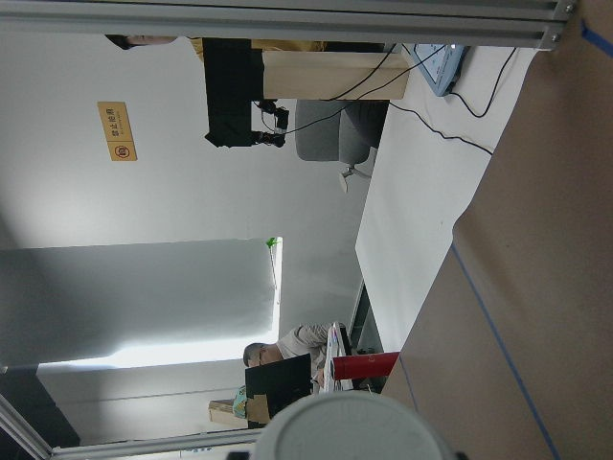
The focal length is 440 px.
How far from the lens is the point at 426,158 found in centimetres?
111.4

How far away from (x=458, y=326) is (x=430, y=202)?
0.405m

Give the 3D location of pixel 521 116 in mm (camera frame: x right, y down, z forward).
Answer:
(282, -148, 583)

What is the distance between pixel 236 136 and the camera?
4.165 ft

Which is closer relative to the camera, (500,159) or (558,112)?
(558,112)

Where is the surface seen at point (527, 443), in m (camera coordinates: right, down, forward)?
(0.300, 0.293, 0.602)

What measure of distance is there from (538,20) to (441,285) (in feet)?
1.598

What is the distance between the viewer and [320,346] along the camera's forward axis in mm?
2770

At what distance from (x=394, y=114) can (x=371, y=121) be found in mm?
159

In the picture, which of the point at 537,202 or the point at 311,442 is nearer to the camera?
the point at 311,442

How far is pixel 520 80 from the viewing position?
2.443 ft

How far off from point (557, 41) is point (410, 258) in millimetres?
800

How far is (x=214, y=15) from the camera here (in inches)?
17.04

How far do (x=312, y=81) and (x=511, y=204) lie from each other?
73.1 cm

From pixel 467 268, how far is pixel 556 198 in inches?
9.32

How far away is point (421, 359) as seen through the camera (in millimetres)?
946

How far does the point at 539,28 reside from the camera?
1.605 feet

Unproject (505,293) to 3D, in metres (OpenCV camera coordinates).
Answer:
(0.285, 0.094, 0.639)

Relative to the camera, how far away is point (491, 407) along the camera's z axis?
68.6 centimetres

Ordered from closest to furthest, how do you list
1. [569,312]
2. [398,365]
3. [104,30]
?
[104,30] → [569,312] → [398,365]

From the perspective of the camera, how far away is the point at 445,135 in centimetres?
101.2

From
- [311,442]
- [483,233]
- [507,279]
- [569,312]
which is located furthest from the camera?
[483,233]

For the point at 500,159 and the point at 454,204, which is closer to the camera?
the point at 500,159
